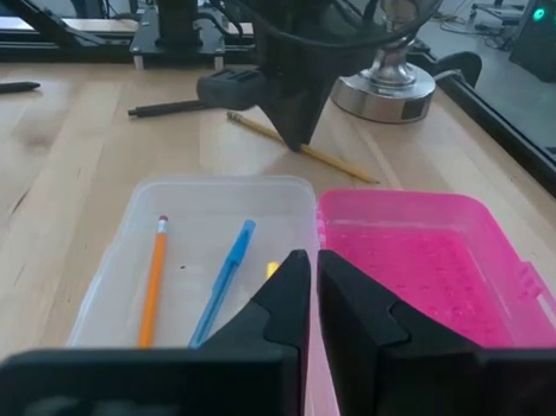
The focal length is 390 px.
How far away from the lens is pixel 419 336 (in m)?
0.061

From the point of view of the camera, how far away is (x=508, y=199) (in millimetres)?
360

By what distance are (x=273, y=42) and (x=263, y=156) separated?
11.2cm

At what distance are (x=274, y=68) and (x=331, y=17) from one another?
0.062m

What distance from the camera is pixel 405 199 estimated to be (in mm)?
310

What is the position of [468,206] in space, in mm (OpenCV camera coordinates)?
(153, -2, 306)

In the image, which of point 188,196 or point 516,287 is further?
point 188,196

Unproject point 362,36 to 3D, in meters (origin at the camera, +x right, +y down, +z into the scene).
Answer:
(0.069, -0.139, 0.309)

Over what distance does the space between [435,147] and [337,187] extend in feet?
0.466

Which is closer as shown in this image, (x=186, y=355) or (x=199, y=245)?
(x=186, y=355)

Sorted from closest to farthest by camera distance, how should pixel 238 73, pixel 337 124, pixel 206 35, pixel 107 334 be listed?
pixel 107 334, pixel 238 73, pixel 337 124, pixel 206 35

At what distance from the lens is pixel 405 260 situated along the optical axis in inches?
11.50

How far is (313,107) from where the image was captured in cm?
35.1

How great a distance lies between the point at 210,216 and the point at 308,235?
81 millimetres

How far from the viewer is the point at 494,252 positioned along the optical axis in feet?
0.916

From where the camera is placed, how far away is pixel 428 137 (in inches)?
17.24

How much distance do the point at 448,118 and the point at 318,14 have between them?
0.247 metres

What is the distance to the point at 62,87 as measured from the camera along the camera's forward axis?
1.534 ft

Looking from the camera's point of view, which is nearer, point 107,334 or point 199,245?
point 107,334

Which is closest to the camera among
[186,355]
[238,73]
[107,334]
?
[186,355]

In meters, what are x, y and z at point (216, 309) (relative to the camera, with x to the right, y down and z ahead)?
(-0.040, 0.065, 0.250)

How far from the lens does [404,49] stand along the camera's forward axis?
1.456ft

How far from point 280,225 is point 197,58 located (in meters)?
0.324
